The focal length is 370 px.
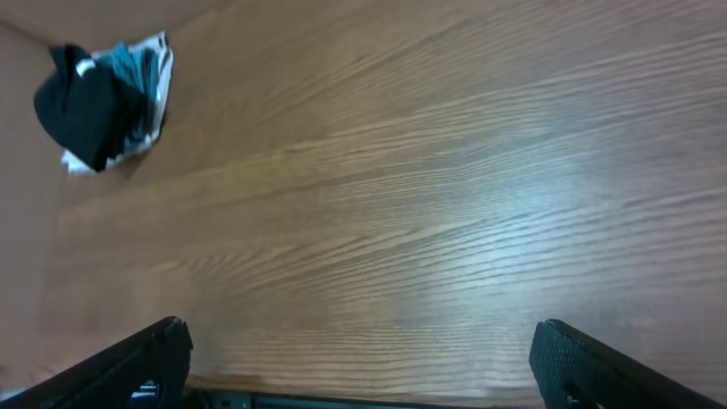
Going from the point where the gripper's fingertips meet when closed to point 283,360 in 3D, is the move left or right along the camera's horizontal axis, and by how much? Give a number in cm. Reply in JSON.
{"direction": "left", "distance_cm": 10.7}

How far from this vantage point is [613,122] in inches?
15.62

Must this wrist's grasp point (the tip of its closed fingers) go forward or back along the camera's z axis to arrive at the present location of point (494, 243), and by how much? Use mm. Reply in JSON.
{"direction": "forward", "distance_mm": 330}

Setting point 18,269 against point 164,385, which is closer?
point 164,385

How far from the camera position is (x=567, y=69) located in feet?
1.416

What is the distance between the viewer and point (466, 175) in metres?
0.458

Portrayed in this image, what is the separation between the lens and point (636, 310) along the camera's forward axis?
1.154 ft

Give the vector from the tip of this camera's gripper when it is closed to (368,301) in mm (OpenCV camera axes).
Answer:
(11, 93, 383)

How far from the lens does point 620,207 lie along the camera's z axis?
37.6cm

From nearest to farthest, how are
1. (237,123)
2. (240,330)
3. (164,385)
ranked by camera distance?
(164,385), (240,330), (237,123)

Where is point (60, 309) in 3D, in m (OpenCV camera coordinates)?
(-0.653, 0.232, 0.795)

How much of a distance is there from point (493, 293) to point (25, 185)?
104.3 cm

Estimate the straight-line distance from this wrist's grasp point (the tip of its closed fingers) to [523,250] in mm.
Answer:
364

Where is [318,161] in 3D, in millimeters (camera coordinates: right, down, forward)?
(-64, -63, 567)

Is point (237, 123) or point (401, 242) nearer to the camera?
point (401, 242)

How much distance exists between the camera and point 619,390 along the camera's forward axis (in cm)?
6.5

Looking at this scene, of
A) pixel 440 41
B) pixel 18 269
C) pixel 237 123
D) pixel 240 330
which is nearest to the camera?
pixel 440 41

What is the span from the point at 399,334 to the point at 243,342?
25.1 cm

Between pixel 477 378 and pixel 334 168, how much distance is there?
331mm

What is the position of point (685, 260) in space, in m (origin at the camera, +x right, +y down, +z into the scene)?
(0.306, 0.054, 0.343)

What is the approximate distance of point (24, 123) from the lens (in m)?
0.864

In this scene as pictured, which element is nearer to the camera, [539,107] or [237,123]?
[539,107]

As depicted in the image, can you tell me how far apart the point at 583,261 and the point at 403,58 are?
1.174ft

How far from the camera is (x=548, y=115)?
430mm

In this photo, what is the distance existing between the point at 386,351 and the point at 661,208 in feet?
1.089

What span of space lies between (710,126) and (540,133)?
0.151 m

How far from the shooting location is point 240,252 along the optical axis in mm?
598
